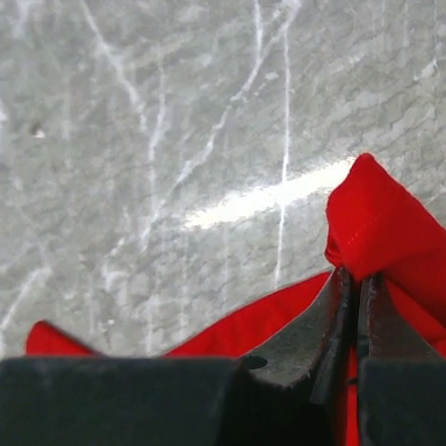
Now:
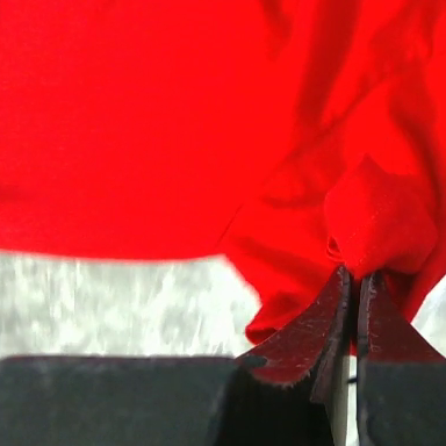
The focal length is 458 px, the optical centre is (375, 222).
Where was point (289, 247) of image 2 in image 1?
hidden
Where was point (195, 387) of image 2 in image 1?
on the gripper
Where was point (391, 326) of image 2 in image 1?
on the gripper
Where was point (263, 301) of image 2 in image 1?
hidden
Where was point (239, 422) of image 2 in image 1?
on the gripper
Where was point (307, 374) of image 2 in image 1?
on the gripper
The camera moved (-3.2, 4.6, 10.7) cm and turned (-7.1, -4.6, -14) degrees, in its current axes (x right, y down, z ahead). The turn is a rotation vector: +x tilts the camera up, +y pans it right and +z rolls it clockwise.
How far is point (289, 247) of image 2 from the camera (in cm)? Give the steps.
In image 1: hidden, so can't triangulate
Estimated depth ≈ 22.4 cm
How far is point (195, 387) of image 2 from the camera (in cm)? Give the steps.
In image 1: it moves with the camera, so can't triangulate
Estimated depth ≈ 3.3 cm
